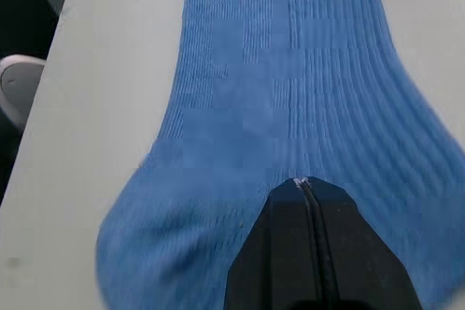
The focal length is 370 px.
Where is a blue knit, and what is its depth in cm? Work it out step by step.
Pixel: (292, 85)
Endpoints: (98, 241), (406, 71)
Apparent size = √((406 − 98)² + (241 − 71)²) = 352 px
Real size ≈ 10.4 cm
Distance from the camera = focal length × real size ÷ apparent size = 370 × 10.4 ÷ 352 = 10.9 cm
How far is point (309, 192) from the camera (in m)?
0.086
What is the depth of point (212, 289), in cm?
8.5
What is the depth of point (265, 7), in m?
0.139
